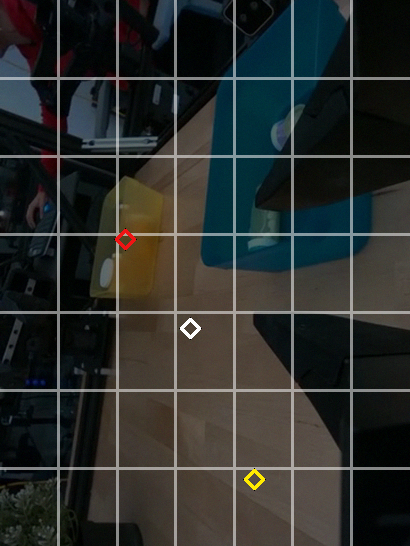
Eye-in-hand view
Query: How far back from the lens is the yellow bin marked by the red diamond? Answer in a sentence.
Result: In camera coordinates, the yellow bin marked by the red diamond has a depth of 562 mm.
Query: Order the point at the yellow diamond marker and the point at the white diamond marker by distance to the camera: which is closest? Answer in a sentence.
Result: The point at the yellow diamond marker and the point at the white diamond marker differ in depth, and the closer of them is the point at the yellow diamond marker.
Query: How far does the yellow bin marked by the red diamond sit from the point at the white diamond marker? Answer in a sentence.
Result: The distance of the point at the white diamond marker from the yellow bin marked by the red diamond is about 192 mm.
